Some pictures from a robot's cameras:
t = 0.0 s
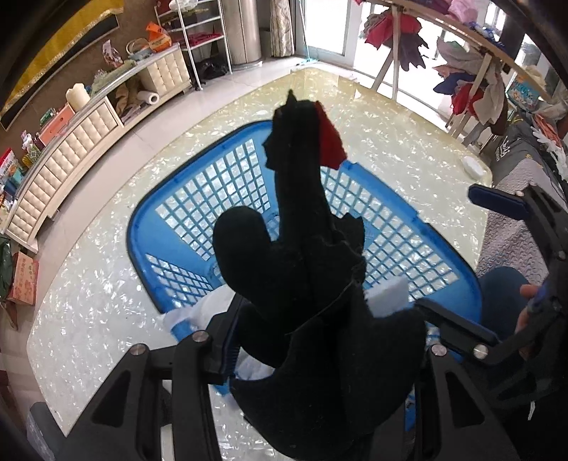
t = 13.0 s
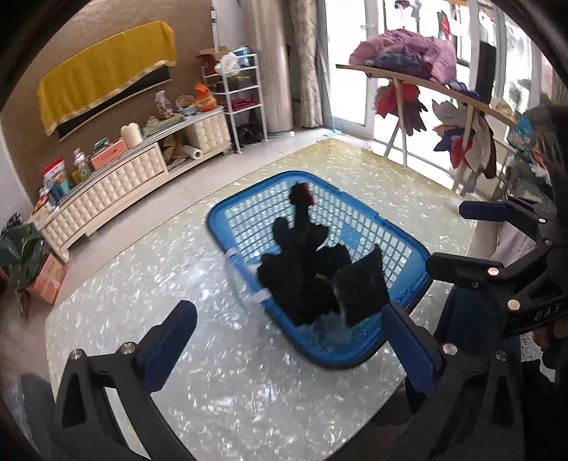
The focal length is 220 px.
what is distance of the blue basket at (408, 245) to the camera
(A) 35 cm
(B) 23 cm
B
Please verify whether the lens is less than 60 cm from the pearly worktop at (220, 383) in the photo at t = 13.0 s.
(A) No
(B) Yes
B
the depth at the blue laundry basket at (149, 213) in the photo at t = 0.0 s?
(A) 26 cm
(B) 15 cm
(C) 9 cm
B
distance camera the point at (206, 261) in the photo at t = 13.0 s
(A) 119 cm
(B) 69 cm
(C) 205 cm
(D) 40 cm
D
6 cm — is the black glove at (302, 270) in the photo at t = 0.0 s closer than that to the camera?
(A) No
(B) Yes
A
